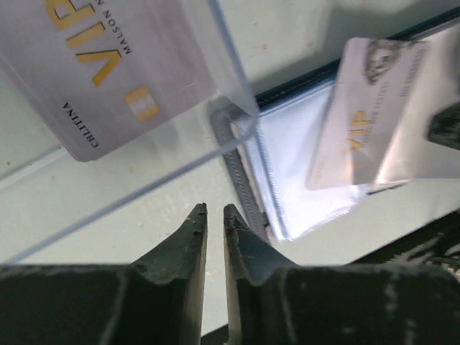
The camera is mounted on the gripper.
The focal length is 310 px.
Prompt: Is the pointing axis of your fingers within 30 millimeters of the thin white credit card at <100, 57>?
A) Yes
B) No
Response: B

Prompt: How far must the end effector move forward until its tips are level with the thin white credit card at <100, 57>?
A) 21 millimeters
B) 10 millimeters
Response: B

